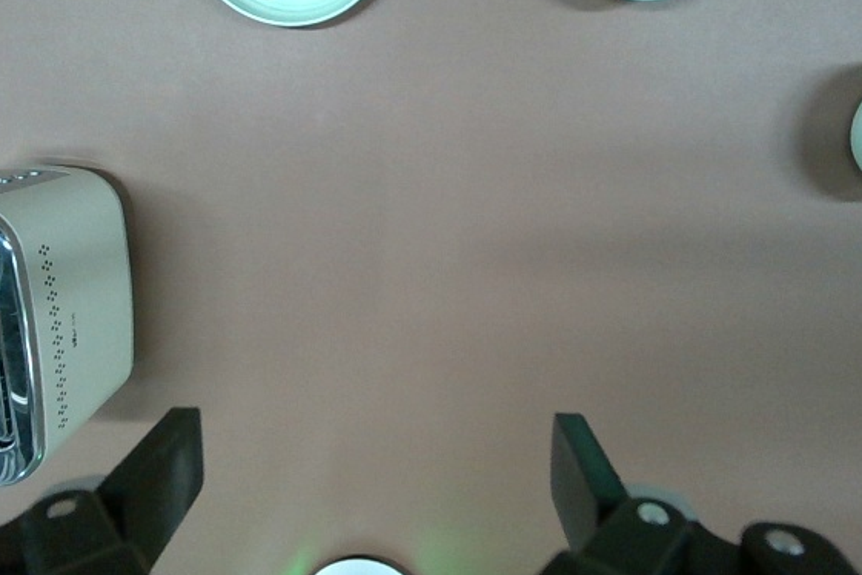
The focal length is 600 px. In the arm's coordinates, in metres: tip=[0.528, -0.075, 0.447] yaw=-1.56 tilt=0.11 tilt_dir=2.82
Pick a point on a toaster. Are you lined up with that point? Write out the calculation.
Toaster: at (26, 305)
Where the gripper would land: (421, 195)
Gap right in the picture ≈ -0.309 m
Gap up in the picture ≈ -0.057 m
Picture right, in the arm's axes = (cos(yaw), sin(yaw)) = (cos(-1.56), sin(-1.56)) = (0.011, -1.000)
Picture up, in the arm's axes = (-sin(yaw), cos(yaw)) = (1.000, 0.011)
Move = gap right × picture right + gap up × picture up = -0.309 × (0.011, -1.000) + (-0.057) × (1.000, 0.011) = (-0.060, 0.308) m
Target = tip + move = (0.528, -0.075) + (-0.060, 0.308) = (0.468, 0.233) m
Distance to move = √((-0.060)² + 0.308²) = 0.314 m
Lined up (within 0.02 m)? 0.314 ≥ 0.02, so no
